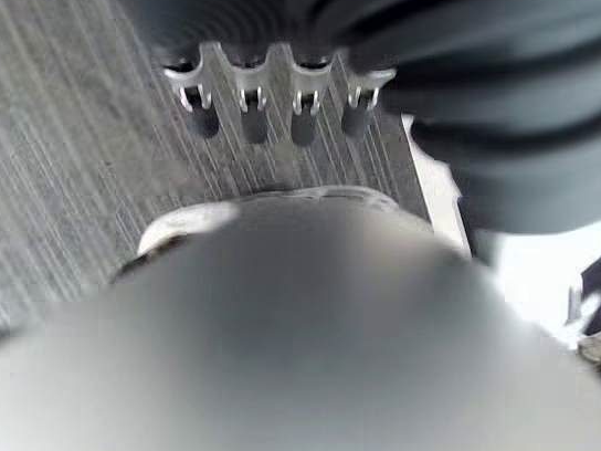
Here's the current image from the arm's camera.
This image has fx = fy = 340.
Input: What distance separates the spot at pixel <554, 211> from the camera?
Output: 13.3 cm
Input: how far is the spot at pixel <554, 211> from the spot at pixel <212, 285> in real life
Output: 12.9 cm
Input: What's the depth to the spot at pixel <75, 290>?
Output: 67.1 cm
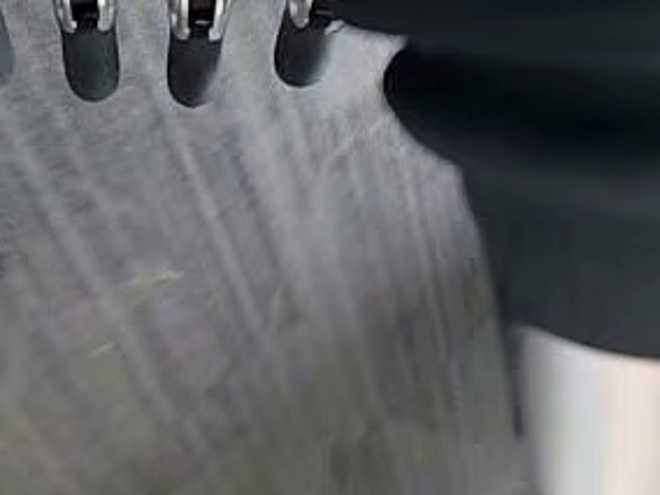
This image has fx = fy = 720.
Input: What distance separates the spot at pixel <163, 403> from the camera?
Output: 95.7 cm
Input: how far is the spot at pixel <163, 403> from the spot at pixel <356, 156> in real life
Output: 42.5 cm
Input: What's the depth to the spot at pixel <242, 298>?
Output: 97.5 cm
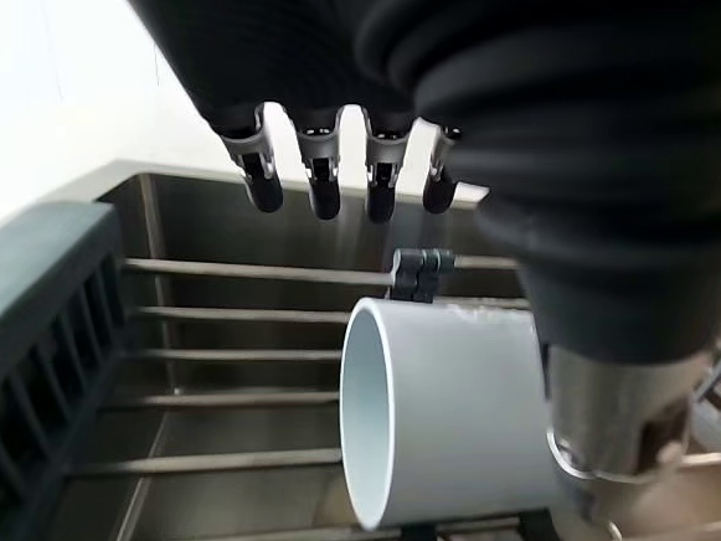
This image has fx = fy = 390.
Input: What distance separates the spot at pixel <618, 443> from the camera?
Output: 7.2 cm
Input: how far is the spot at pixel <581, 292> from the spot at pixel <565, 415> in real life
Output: 3.3 cm
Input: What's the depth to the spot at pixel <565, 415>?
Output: 7.7 cm
